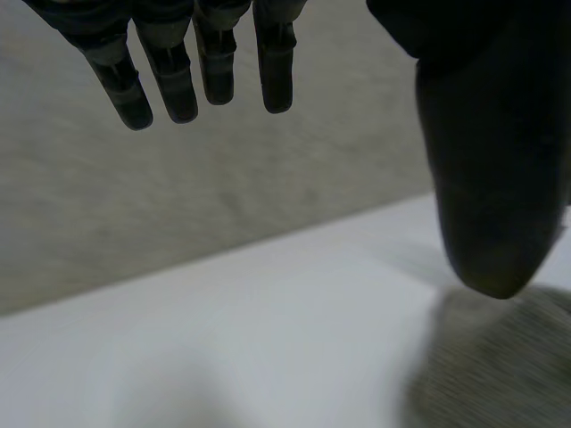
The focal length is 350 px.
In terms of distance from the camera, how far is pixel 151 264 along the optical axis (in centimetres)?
64.8

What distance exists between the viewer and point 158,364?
41.4 centimetres

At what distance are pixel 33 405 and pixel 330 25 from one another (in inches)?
30.31

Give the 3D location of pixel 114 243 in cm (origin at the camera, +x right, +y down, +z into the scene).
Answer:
(-30.9, 4.8, 62.7)

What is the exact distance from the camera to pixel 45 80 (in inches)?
20.60

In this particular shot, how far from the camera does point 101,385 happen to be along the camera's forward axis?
389 millimetres

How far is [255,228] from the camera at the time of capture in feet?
2.45

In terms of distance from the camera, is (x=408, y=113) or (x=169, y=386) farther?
(x=408, y=113)

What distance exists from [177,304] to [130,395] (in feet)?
0.53

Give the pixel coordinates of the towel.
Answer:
(500, 366)

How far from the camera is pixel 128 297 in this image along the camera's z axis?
0.55 meters

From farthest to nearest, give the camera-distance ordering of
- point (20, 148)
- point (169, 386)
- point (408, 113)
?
1. point (408, 113)
2. point (20, 148)
3. point (169, 386)

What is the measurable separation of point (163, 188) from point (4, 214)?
242 mm

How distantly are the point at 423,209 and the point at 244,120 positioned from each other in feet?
1.42

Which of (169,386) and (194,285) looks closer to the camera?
(169,386)

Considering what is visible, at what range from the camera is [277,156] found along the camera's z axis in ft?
2.40

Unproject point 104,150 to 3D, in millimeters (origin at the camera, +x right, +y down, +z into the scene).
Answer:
(-304, -112, 583)

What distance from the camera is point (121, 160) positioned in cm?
60.0
